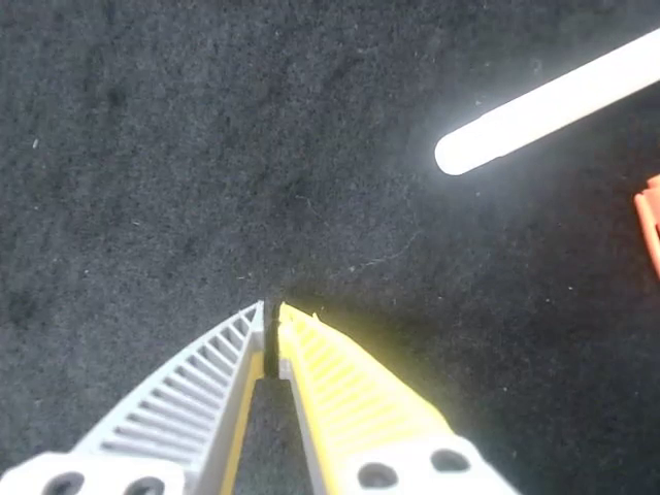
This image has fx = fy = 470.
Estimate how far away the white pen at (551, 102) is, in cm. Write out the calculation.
Actual size ≈ 1.3 cm
Edges: (543, 85), (563, 126)
Size in the image = sqrt((563 - 543)^2 + (126 - 85)^2) = 46 px
Depth = focal length * actual size / size in the image = 470 * 1.3 / 46 = 13.3 cm
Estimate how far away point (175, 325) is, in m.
0.15
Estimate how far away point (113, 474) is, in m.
0.07
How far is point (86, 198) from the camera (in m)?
0.15
